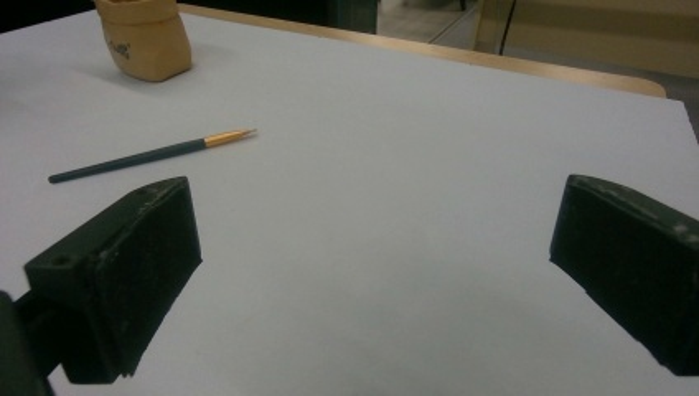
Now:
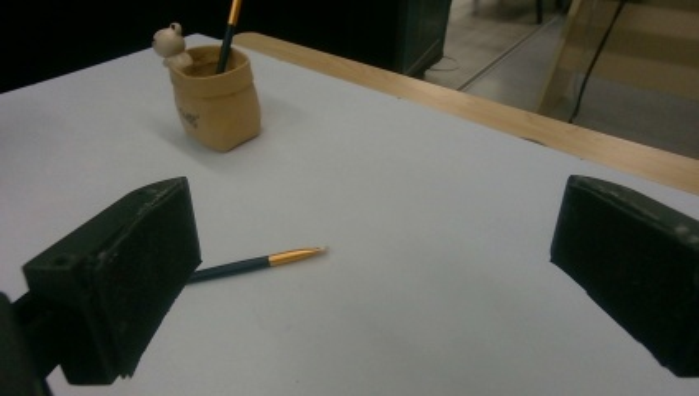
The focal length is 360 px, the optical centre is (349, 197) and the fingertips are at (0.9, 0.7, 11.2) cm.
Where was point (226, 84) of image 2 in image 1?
[153, 11]
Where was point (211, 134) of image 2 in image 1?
[143, 62]
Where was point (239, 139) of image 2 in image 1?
[172, 70]
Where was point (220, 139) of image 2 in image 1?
[152, 67]
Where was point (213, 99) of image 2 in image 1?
[141, 26]
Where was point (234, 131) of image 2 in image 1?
[166, 59]
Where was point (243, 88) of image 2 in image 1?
[170, 17]
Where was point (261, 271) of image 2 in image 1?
[198, 152]
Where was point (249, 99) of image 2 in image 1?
[177, 30]
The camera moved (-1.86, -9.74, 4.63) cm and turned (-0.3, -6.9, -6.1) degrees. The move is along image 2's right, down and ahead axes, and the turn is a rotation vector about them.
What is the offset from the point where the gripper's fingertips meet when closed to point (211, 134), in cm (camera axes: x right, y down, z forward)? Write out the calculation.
Same point in image 1: (143, 62)
Lens distortion: small
Without the rotation = (143, 62) rotated by (0.3, 6.9, 6.1) degrees = (211, 50)
Disparity in y = 50 − 134 = -84 px
Pixels from centre = 50 − 197 = -147 px
Depth = (focal length × move down − pixels from centre × move ahead) / disparity = (360 × (-9.74) − (-147) × 4.63) / (-84) = (-3506.4 − (-680.61)) / (-84) = -2825.79 / (-84) = 33.6 cm
Right of the camera = (x − centre x) × depth / focal length = (211 − 349) × 33.6 / 360 = -12.9 cm
Down from the camera = (y − centre y) × depth / focal length = (134 − 197) × 33.6 / 360 = -5.9 cm
Offset = (right, down, depth) − fingertips = (-12.9, -5.9, 33.6) − (0.9, 0.7, 11.2) = (-13.8, -6.6, 22.4) cm
Between the fingers? no
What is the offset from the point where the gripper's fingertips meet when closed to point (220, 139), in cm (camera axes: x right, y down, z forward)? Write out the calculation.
Same point in image 1: (152, 67)
Lens distortion: small
Without the rotation = (152, 67) rotated by (0.3, 6.9, 6.1) degrees = (219, 55)
Disparity in y = 55 − 139 = -84 px
Pixels from centre = 55 − 197 = -142 px
Depth = (focal length × move down − pixels from centre × move ahead) / disparity = (360 × (-9.74) − (-142) × 4.63) / (-84) = (-3506.4 − (-657.46)) / (-84) = -2848.94 / (-84) = 33.9 cm
Right of the camera = (x − centre x) × depth / focal length = (220 − 349) × 33.9 / 360 = -12.1 cm
Down from the camera = (y − centre y) × depth / focal length = (139 − 197) × 33.9 / 360 = -5.5 cm
Offset = (right, down, depth) − fingertips = (-12.1, -5.5, 33.9) − (0.9, 0.7, 11.2) = (-13.0, -6.2, 22.7) cm
Between the fingers? no
